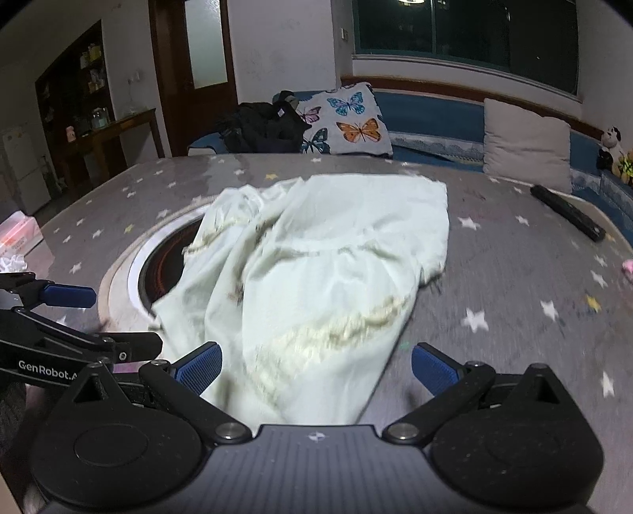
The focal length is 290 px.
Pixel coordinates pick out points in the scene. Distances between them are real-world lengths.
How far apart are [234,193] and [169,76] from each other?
2742mm

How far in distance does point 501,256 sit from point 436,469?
299 mm

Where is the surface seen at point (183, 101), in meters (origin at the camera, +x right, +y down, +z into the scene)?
(-1.297, -1.680, 2.291)

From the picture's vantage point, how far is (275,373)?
164 millimetres

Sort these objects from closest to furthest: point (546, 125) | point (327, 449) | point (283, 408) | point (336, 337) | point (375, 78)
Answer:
1. point (327, 449)
2. point (283, 408)
3. point (336, 337)
4. point (546, 125)
5. point (375, 78)

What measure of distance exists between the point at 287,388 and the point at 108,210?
0.519m

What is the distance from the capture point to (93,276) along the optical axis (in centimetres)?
29.2

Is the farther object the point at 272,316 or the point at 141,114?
the point at 141,114

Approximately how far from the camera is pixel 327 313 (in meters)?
0.193

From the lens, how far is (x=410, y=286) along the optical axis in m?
0.220

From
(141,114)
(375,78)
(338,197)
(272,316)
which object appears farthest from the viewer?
(141,114)

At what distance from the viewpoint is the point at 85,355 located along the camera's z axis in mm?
109

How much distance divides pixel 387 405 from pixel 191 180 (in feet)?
1.697

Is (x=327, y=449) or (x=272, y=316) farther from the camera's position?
(x=272, y=316)

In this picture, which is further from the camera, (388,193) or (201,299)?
(388,193)

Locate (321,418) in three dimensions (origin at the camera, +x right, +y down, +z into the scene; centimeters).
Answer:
(0.2, 7.7, 14.2)

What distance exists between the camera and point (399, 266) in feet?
0.762

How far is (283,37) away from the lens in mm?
1547

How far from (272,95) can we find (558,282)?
2.190 meters

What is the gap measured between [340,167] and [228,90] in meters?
2.103

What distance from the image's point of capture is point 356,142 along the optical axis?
56.97 inches

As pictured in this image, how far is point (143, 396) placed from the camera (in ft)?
0.243

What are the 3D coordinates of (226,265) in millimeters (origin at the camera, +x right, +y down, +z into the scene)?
(-72, -6, 227)
